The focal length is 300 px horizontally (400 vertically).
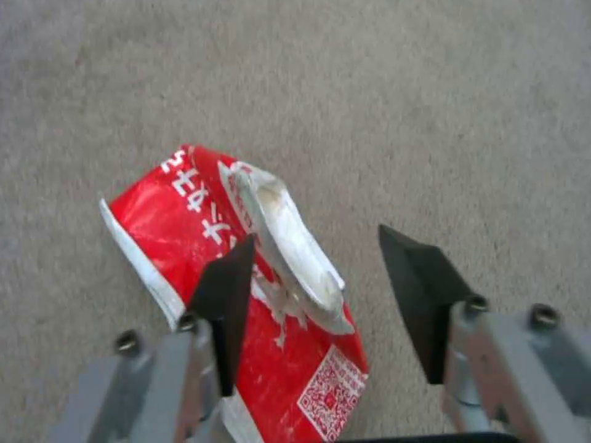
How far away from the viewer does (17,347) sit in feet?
0.498

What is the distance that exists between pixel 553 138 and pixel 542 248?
0.115m

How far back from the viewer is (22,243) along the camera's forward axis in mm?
167

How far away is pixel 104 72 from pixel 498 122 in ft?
1.153

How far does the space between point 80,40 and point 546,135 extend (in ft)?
1.413

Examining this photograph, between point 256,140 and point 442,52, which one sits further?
point 442,52

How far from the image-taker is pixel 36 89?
19.7cm

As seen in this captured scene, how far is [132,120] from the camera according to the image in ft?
0.678

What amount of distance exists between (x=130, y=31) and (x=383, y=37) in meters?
0.228

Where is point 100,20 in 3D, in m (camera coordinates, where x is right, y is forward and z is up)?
(-0.147, 0.226, 0.111)

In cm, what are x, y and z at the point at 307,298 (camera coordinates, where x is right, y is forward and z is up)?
(0.6, 14.7, -2.9)

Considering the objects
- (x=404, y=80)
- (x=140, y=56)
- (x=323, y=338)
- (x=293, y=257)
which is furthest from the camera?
(x=404, y=80)

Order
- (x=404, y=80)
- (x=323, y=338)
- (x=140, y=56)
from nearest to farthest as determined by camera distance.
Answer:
(x=323, y=338), (x=140, y=56), (x=404, y=80)

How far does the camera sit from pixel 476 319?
0.257 feet

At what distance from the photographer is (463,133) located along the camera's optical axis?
0.936ft

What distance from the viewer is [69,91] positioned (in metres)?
0.202

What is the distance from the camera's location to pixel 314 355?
0.554ft

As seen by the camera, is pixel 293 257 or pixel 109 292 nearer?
pixel 293 257

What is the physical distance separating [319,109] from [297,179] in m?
0.056

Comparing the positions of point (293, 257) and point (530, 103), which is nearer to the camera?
point (293, 257)

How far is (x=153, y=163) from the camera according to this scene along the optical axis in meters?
0.201

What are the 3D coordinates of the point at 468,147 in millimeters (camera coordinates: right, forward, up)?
(161, 281, 49)

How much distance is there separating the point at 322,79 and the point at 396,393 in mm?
192
